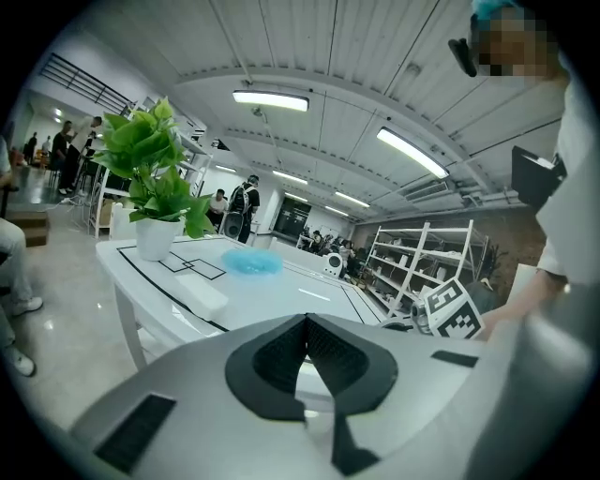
How far is point (x=184, y=185) from me, looking through this camera (cm)? Number only.

24

how far point (x=234, y=133) from point (x=184, y=185)
Report lengths in cm. Number only.

424

Which has more distance from the camera: point (x=234, y=133) or point (x=346, y=230)?

point (x=346, y=230)

Report the point-to-point distance between point (x=423, y=251) and point (x=427, y=195). Report lengths in cm. Number only.

122

please estimate depth for point (x=242, y=293)
Report lengths in cm. Number only.

29

How much distance separates the camera from point (x=346, y=256) (cm)? Number only.

407

